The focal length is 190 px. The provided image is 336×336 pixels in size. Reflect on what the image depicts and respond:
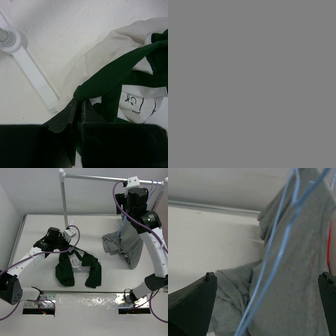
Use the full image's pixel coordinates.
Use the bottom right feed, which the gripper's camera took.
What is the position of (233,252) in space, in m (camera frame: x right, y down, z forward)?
(-0.060, 0.002, 0.633)

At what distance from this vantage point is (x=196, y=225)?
644 millimetres

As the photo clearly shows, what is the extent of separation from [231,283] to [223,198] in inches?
12.73

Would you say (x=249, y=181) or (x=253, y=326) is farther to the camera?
(x=249, y=181)

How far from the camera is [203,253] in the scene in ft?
2.010

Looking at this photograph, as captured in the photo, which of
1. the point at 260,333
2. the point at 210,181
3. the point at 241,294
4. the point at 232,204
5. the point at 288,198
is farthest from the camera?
the point at 232,204

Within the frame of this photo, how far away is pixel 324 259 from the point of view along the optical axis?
267 millimetres

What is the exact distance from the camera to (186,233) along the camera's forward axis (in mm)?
628

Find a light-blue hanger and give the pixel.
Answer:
(279, 254)

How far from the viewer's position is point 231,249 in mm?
635

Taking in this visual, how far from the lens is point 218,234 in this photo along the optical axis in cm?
64.7

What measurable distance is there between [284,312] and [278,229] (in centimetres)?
19.6

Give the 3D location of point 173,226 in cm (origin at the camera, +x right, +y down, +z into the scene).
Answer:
(-25.4, -8.3, 62.7)

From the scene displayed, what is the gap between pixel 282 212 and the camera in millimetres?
443

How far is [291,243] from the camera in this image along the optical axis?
0.372 meters

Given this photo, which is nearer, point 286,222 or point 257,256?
point 286,222

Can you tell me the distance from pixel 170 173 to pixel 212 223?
19.8 cm

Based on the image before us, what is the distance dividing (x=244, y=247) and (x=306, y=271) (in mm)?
361
